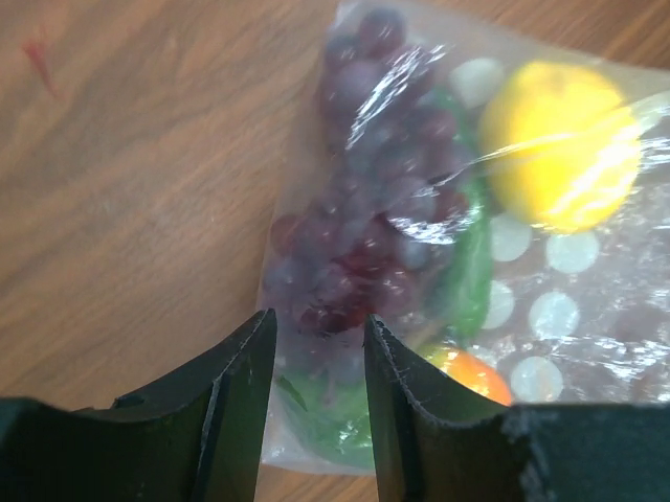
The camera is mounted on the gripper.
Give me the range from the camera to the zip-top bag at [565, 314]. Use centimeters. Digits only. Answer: 25.0
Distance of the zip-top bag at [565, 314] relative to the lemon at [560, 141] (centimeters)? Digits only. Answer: 12.2
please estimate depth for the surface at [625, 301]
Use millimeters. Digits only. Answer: 255
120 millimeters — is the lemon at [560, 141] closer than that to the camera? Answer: No.
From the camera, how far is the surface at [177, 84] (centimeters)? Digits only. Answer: 20.1
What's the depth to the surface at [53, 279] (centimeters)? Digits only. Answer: 20.6
